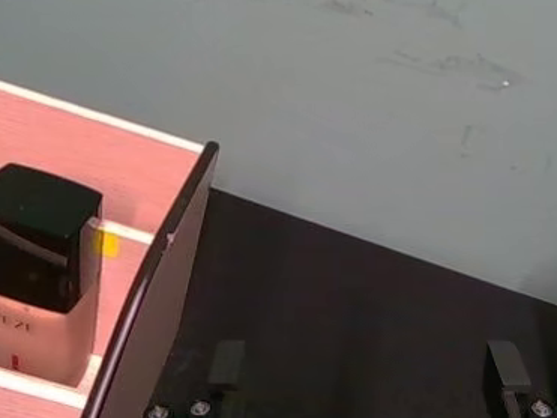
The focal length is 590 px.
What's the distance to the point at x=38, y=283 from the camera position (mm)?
about 219 mm
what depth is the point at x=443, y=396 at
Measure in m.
about 0.368 m
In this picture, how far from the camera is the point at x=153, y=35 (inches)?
about 16.6 in
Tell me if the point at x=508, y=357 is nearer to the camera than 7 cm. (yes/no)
no
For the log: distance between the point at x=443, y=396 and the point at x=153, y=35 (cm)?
about 31.1 cm
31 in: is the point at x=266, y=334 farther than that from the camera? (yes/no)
no
